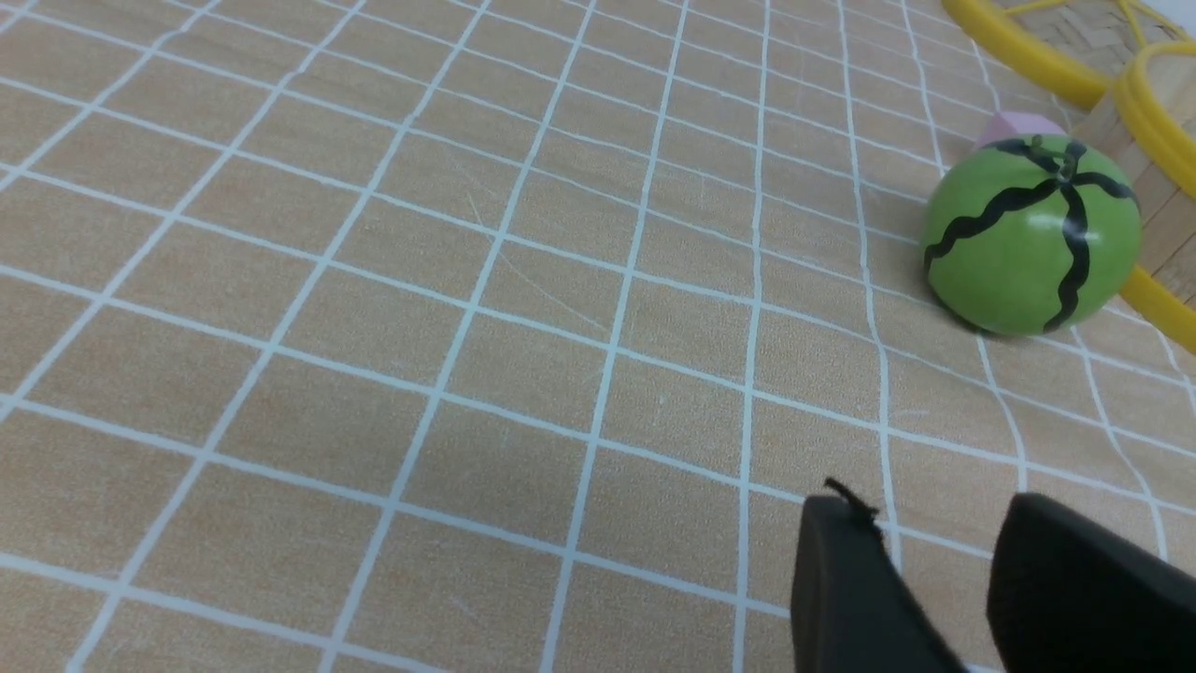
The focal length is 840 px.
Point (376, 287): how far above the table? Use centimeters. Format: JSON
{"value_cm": 0.0}

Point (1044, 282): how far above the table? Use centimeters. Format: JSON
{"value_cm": 3.9}

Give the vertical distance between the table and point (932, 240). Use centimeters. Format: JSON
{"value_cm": 2.4}

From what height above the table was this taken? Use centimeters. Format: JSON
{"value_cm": 19.2}

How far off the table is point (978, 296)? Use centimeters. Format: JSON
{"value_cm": 2.1}

